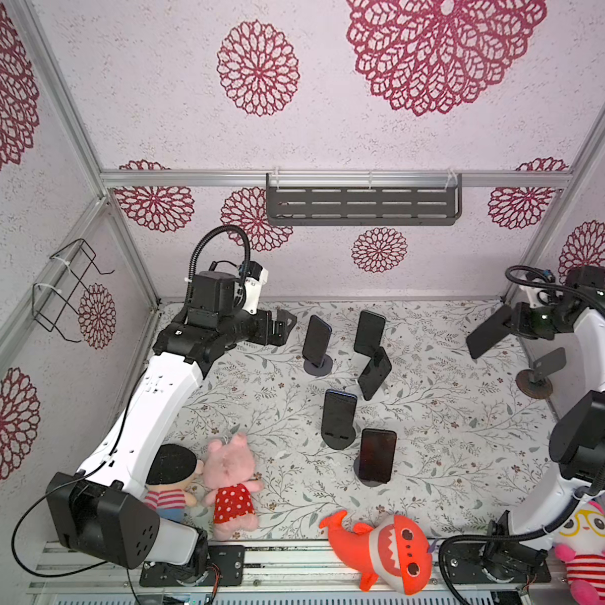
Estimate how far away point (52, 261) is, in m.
0.791
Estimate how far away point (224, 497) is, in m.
0.782
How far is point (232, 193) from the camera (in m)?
0.999
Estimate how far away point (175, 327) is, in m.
0.546
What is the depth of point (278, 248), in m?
1.131
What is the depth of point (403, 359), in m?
1.092
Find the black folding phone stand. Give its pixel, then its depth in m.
(370, 378), 1.104 m
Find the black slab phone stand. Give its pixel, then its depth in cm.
(336, 432), 88.9 cm
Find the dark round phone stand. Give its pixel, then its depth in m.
(372, 483), 0.846 m
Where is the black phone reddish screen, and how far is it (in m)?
(377, 450), 0.790 m
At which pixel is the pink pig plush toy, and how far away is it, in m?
(229, 462), 0.817 m
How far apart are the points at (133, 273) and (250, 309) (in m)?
0.663
